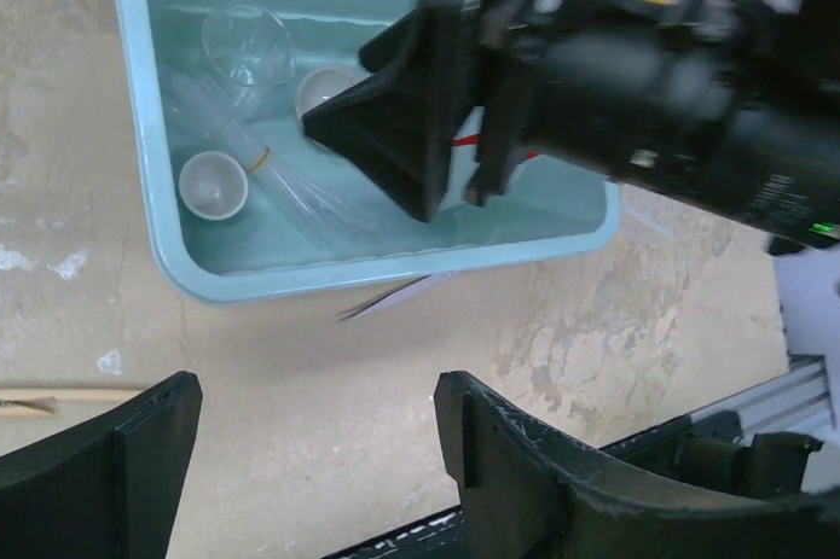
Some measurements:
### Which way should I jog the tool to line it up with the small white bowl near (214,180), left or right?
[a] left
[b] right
[a] left

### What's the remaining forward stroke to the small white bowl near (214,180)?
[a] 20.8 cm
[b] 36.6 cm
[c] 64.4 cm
[a] 20.8 cm

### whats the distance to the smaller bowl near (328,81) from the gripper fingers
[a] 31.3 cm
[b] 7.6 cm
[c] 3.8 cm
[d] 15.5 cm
[a] 31.3 cm

